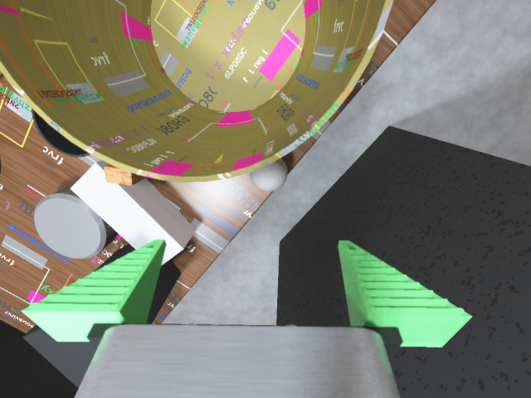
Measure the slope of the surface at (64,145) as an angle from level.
Approximately 87°.
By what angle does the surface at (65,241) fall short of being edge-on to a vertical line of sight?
Approximately 90°.
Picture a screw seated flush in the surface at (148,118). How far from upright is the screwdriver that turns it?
Approximately 79°.
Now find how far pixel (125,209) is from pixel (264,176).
Approximately 149 mm.
